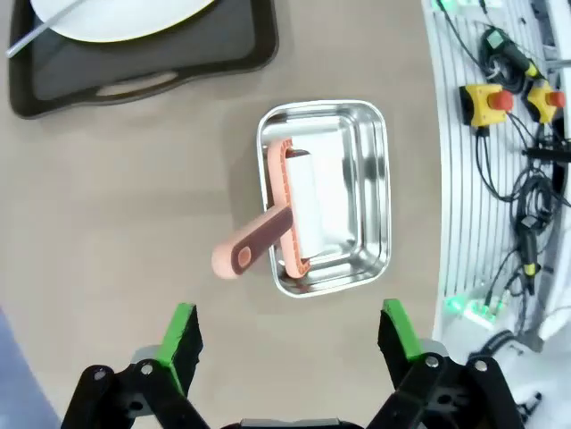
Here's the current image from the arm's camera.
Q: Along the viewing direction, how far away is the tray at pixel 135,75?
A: 11.2 inches
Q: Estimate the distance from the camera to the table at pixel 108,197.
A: 12.0 inches
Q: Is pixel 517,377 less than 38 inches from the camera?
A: Yep
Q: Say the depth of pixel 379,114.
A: 11.5 inches
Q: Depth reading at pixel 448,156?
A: 22.0 inches
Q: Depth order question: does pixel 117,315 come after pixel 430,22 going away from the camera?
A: Nope
